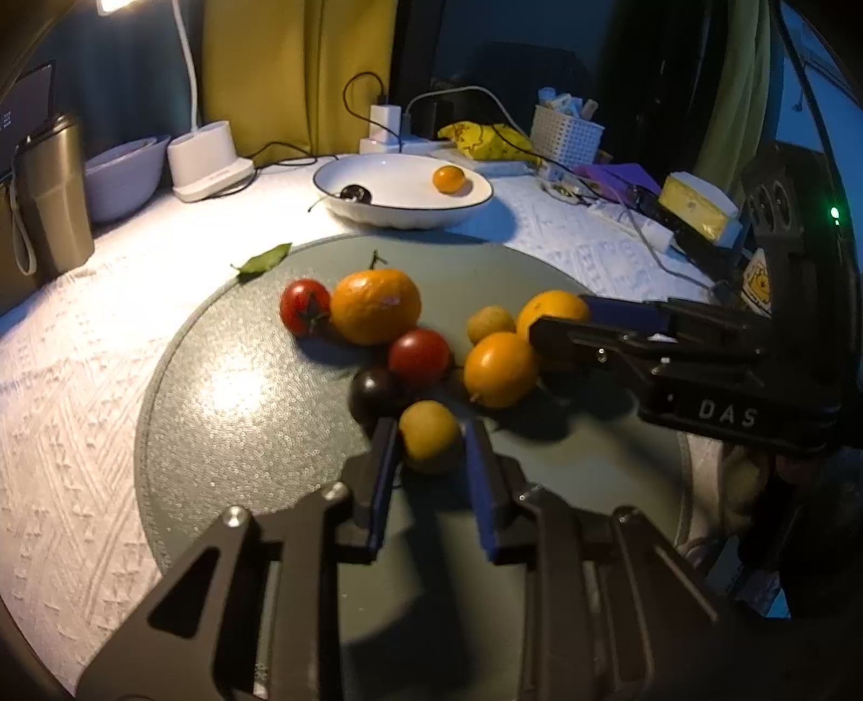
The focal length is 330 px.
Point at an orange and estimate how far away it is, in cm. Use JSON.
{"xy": [372, 305], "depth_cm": 14.3}
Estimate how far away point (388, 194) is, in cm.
30.9
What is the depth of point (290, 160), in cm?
39.5
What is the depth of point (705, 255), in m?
0.34
